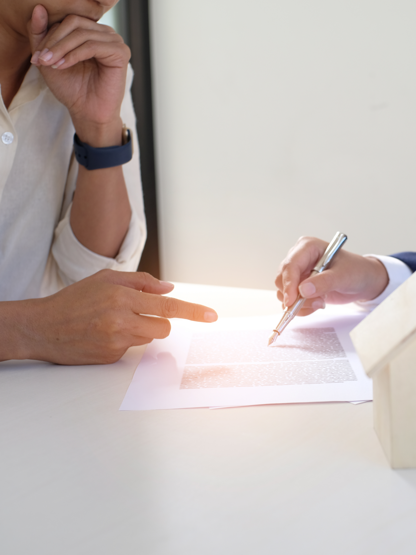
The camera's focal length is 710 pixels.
The camera is separated from the spot at 138,415 by 52 centimeters.
Relative to the camera, the silver pen at 316,270 sits at a depth of 68 centimeters.
Looking at the paper document at 249,365 and the smartwatch at 104,152, what sits nearer the lens is the paper document.
Ranking the spot at 93,137 and the spot at 164,421 by depth, the farther comes out as the spot at 93,137.
